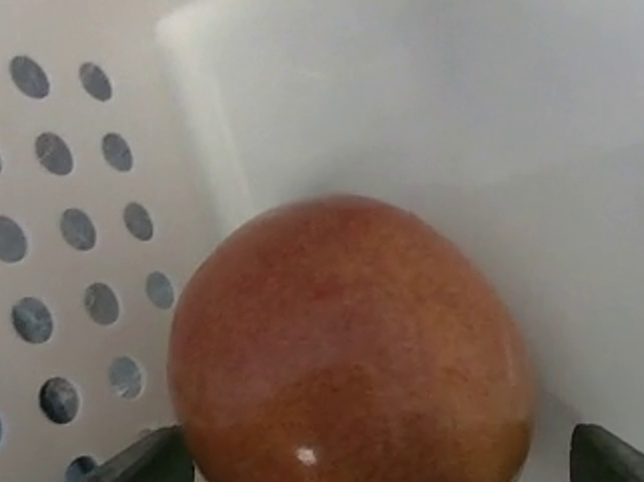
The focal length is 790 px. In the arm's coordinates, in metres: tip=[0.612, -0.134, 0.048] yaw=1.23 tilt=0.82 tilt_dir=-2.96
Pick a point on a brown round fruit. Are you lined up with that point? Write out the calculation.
Brown round fruit: pixel (348, 378)
Where the gripper would land, going straight down: (376, 437)
Offset right in the image ≈ 0.009 m, after correcting for the viewing angle (in raw pixels, the point is left of the landing spot)
Offset up in the image ≈ 0.018 m
Image right, in the arm's axes = (cos(yaw), sin(yaw)) = (cos(1.23), sin(1.23)) = (0.334, 0.942)
Image up, in the arm's axes = (-sin(yaw), cos(yaw)) = (-0.942, 0.334)
Move = offset right · image right + offset up · image up = 0.009 · (0.334, 0.942) + 0.018 · (-0.942, 0.334) = (-0.014, 0.014) m
New position = tip + move = (0.612, -0.134) + (-0.014, 0.014) = (0.598, -0.120) m
Length of the move = √((-0.014)² + 0.014²) = 0.01980 m
Lined up (within 0.02 m)? 0.01980 < 0.02, so yes
